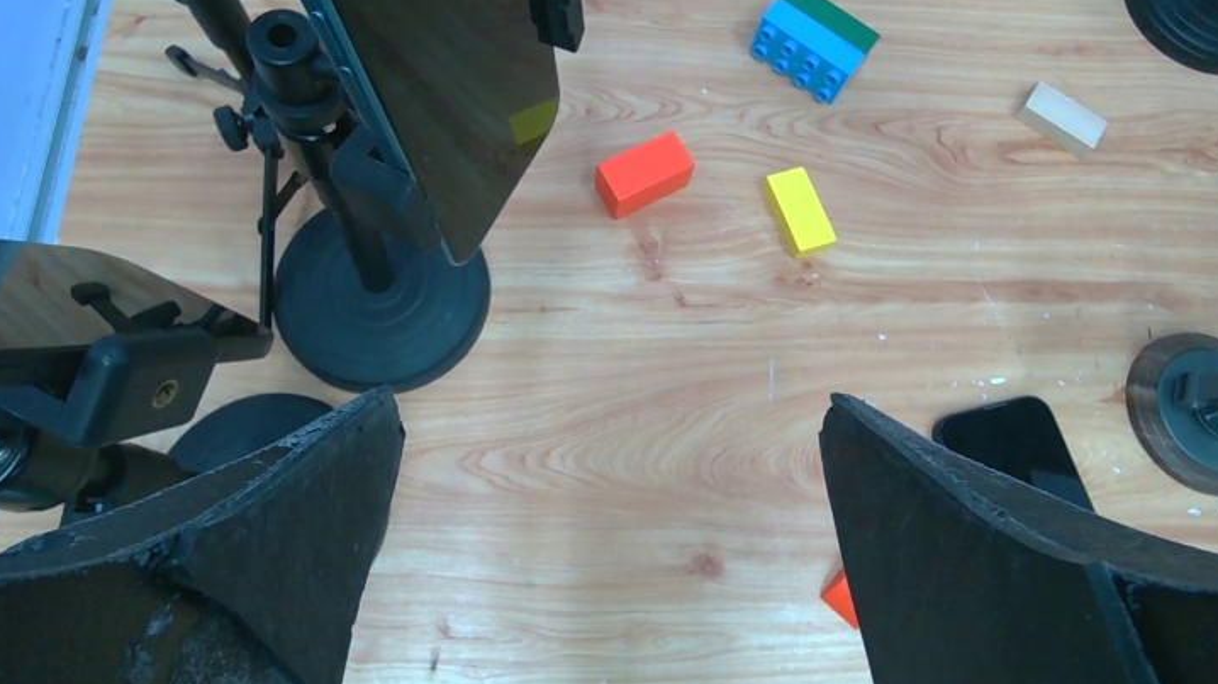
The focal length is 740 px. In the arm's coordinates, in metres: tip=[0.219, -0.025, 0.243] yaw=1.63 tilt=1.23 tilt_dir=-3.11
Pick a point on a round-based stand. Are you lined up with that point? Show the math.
Round-based stand: pixel (1215, 447)
Where the gripper would land if lowered straight down: (579, 508)
Offset right in the image ≈ 0.351 m
Offset up in the image ≈ 0.036 m
Image right, in the arm's axes = (cos(yaw), sin(yaw)) = (cos(1.63), sin(1.63)) = (-0.059, 0.998)
Image up, in the arm's axes = (-sin(yaw), cos(yaw)) = (-0.998, -0.059)
Move = offset right · image right + offset up · image up = 0.351 · (-0.059, 0.998) + 0.036 · (-0.998, -0.059) = (-0.057, 0.348) m
Goal = tip + move = (0.219, -0.025) + (-0.057, 0.348) = (0.162, 0.323) m
Distance to move = √((-0.057)² + 0.348²) = 0.353 m
Lined up (within 0.02 m)? 0.353 ≥ 0.02, so no
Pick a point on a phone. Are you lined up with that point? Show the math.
Phone: pixel (1006, 435)
Where the gripper would land if lowered straight down: (579, 508)
Offset right in the image ≈ 0.231 m
Offset up in the image ≈ 0.040 m
Image right, in the arm's axes = (cos(yaw), sin(yaw)) = (cos(1.63), sin(1.63)) = (-0.059, 0.998)
Image up, in the arm's axes = (-sin(yaw), cos(yaw)) = (-0.998, -0.059)
Move = offset right · image right + offset up · image up = 0.231 · (-0.059, 0.998) + 0.040 · (-0.998, -0.059) = (-0.054, 0.228) m
Goal = tip + move = (0.219, -0.025) + (-0.054, 0.228) = (0.165, 0.203) m
Distance to move = √((-0.054)² + 0.228²) = 0.234 m
Lined up (within 0.02 m)? 0.234 ≥ 0.02, so no
